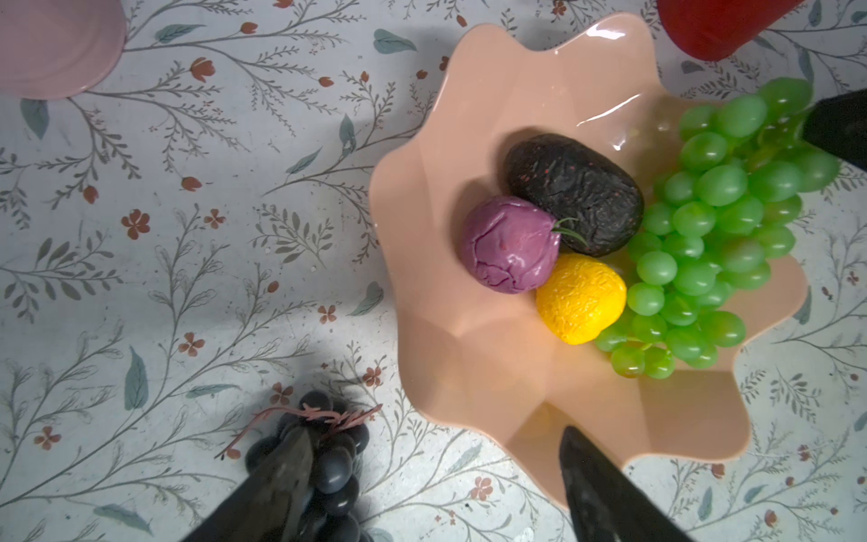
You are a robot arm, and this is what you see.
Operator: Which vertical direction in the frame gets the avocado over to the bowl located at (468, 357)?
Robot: Down.
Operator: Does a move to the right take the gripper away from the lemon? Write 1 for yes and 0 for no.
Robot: 0
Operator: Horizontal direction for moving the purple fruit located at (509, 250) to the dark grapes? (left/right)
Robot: Left.
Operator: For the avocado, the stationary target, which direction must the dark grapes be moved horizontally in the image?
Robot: Right.
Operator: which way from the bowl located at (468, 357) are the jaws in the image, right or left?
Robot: Left.
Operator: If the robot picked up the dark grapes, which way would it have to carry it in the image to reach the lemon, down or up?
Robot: Up.
